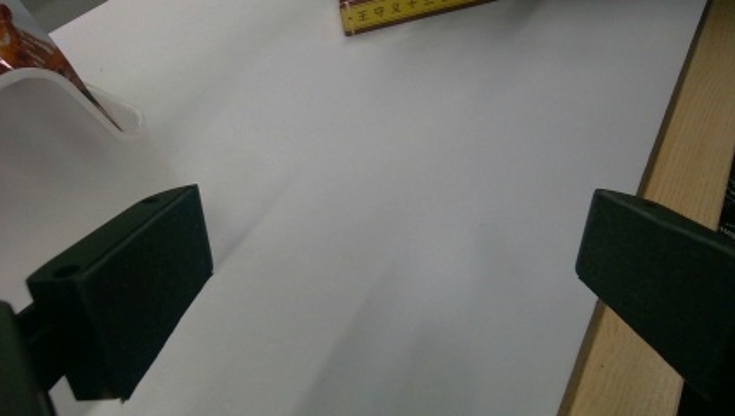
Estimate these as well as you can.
How far does the camera sit from the spot at pixel (139, 16) (mm)? Roughly is fine. Use a full sentence.
Answer:
The scene depth at the spot at pixel (139, 16) is 357 mm.
Give me the range from the camera to the spot at pixel (423, 87). I need it in mm. Roughly is fine. Use a full sentence.
Answer:
The spot at pixel (423, 87) appears at a camera distance of 226 mm.
Camera-to-spot at pixel (437, 321) range (mm)? Roughly is fine. Use a full sentence.
Answer:
Along the camera's viewing axis, the spot at pixel (437, 321) is 141 mm out.
am i right that the spot at pixel (87, 231) is further from camera than the spot at pixel (125, 238)
Answer:
Yes
How far is the spot at pixel (125, 238) to the spot at pixel (139, 16) (mm)? Roughly is fine. Use a full sentence.
Answer:
Measured in 3D, the distance from the spot at pixel (125, 238) to the spot at pixel (139, 16) is 391 mm.
